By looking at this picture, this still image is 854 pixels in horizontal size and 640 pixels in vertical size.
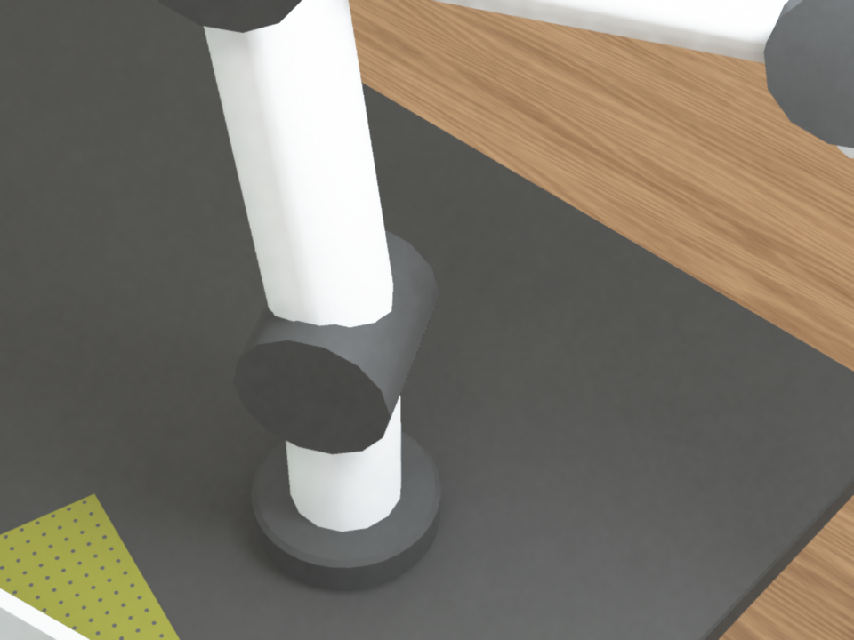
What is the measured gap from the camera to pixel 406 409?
4.280ft

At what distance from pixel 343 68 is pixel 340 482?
1.080ft

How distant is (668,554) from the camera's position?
121.0 cm

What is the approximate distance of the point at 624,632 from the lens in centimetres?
116.4

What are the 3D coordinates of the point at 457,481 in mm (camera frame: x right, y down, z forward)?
(23, 120, 1256)

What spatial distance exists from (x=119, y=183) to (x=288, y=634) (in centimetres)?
49.8

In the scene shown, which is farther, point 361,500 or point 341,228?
point 361,500

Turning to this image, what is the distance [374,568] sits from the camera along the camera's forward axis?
1170mm

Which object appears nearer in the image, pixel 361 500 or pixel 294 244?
pixel 294 244

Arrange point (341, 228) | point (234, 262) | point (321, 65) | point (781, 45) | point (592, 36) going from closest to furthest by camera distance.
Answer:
point (781, 45), point (321, 65), point (341, 228), point (234, 262), point (592, 36)

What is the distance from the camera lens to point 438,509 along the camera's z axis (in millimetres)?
1201

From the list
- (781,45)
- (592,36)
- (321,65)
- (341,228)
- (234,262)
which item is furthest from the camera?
(592,36)

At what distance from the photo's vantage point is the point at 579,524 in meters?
1.229

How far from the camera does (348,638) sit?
1160 mm

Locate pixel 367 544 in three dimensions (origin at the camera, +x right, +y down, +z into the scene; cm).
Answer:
(-4.1, 15.6, 117.2)

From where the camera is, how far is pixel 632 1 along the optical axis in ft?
2.765

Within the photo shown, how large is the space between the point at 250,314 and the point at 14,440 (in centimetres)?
21.6

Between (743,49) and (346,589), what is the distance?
50.8 cm

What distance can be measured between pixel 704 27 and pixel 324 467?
1.407 feet

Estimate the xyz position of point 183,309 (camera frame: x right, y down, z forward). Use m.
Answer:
(-0.199, -0.008, 1.378)

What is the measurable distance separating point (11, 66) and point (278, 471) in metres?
0.594

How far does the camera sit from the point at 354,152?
96.1 cm
